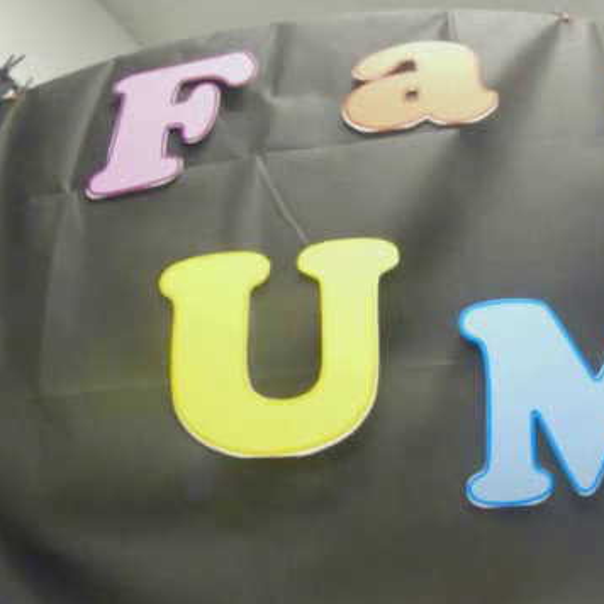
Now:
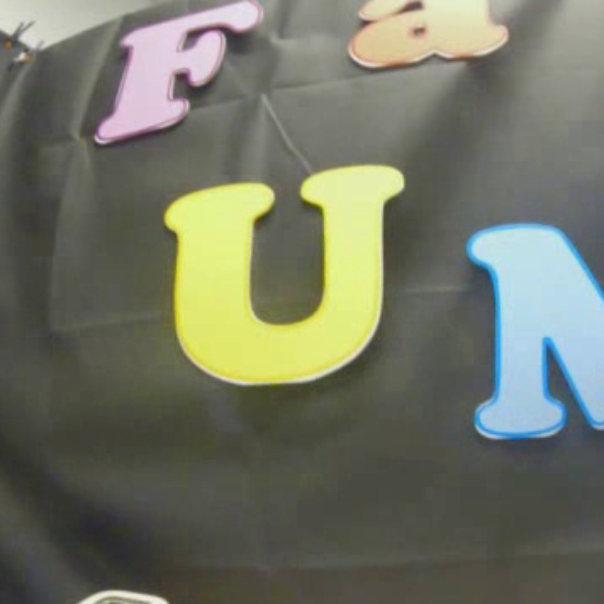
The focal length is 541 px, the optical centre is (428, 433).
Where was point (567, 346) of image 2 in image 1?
[554, 418]
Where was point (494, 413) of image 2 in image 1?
[485, 483]
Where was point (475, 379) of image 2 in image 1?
[467, 450]
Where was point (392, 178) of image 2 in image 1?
[387, 253]
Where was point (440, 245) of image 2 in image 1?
[432, 317]
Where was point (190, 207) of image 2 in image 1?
[186, 274]
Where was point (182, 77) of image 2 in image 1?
[175, 132]
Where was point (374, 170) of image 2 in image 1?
[369, 243]
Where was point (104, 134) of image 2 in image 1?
[95, 189]
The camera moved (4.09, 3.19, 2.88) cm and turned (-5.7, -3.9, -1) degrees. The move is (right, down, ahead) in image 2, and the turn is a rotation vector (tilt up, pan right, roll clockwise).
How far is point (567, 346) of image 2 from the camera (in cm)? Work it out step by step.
Match in image 1: (554, 418)
Lens distortion: too large to triangulate
Estimated depth ≈ 65.4 cm
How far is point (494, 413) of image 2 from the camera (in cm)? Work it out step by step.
Match in image 1: (485, 483)
Lens distortion: too large to triangulate
Estimated depth ≈ 68.5 cm
